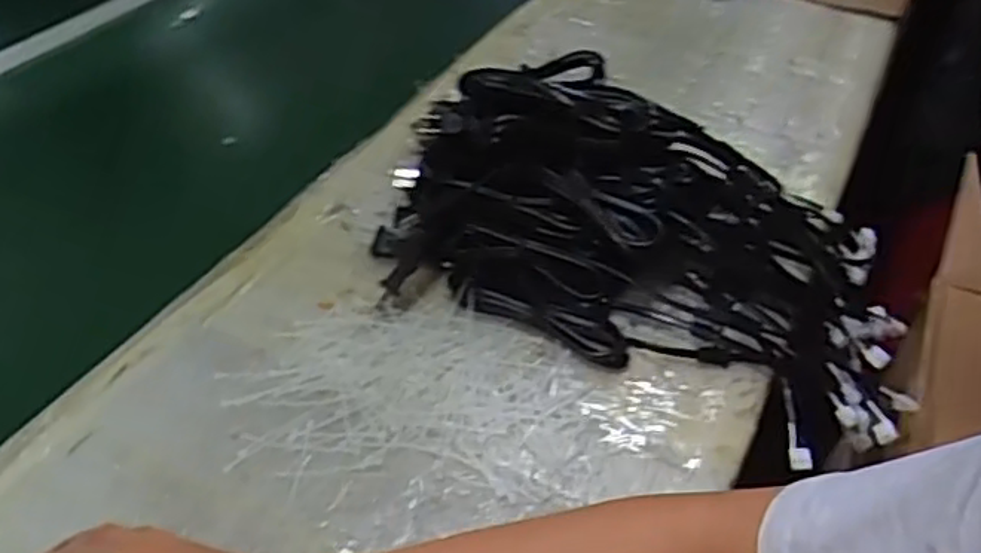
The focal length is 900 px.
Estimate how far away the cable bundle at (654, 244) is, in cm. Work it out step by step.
Endpoints: (413, 127), (902, 334)
Actual span: about 41.8 cm
Apparent span = sqrt((902 - 413)^2 + (334 - 127)^2) = 531 px
Depth = focal length * actual span / apparent span = 900 * 41.8 / 531 = 70.8 cm
